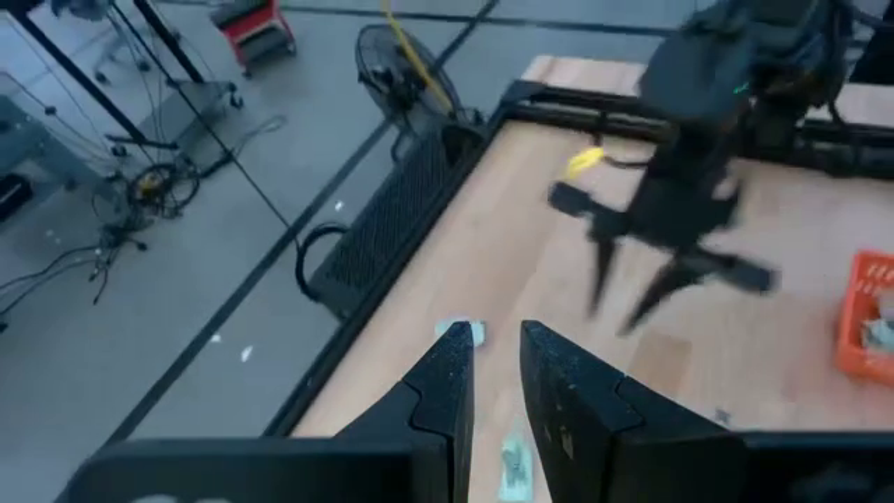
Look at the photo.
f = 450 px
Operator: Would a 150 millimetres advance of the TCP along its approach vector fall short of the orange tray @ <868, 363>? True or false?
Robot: True
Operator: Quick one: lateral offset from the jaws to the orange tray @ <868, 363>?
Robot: Probably 344 millimetres to the right.
